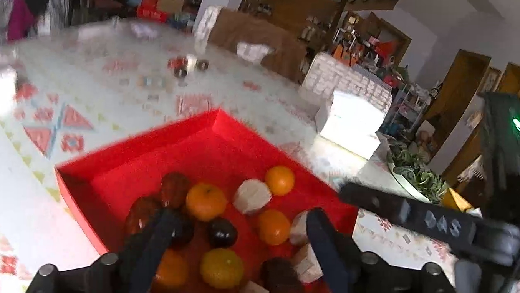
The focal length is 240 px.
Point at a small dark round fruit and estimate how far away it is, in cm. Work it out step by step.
Pixel: (222, 235)
Endpoints: (207, 233), (237, 231)
Size in pixels = √((237 - 207)² + (233 - 231)²) = 30 px
Real size ≈ 2.5 cm
Distance = focal length × real size / size in pixels = 240 × 2.5 / 30 = 20.0 cm
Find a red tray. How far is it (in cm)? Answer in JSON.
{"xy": [212, 148], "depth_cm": 30.2}
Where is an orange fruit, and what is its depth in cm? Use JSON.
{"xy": [222, 269], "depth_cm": 15.2}
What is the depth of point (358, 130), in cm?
44.2
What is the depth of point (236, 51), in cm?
91.0
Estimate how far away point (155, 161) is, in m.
0.25
